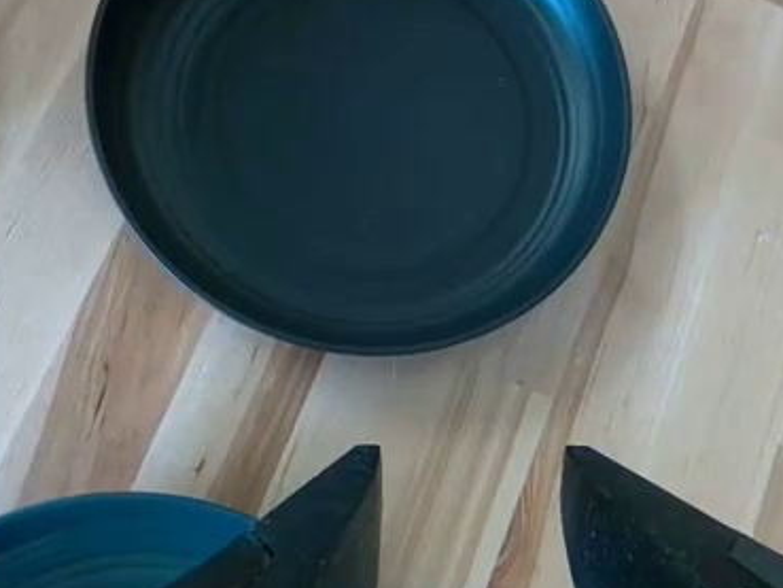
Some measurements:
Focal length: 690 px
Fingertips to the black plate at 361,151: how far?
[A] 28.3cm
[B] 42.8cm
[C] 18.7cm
C

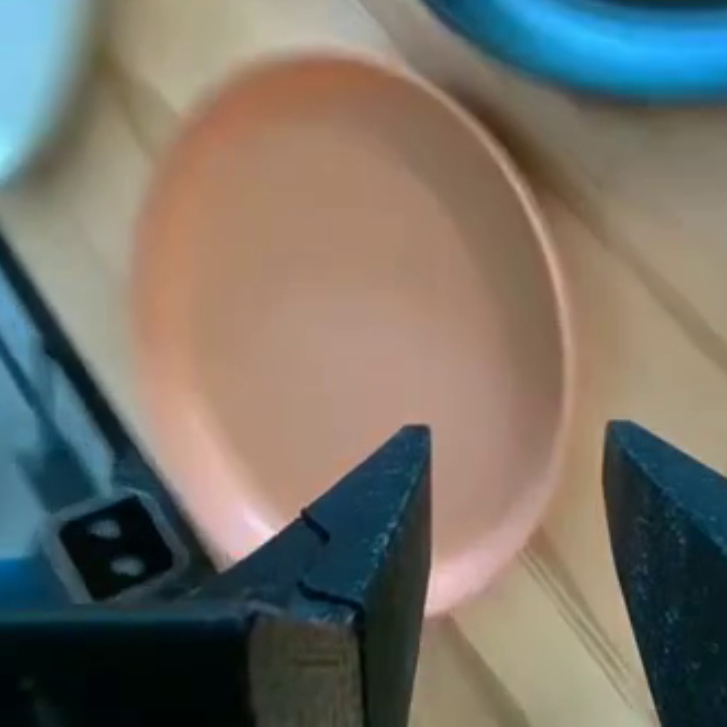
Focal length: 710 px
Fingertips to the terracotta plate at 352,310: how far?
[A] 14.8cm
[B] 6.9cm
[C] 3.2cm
A

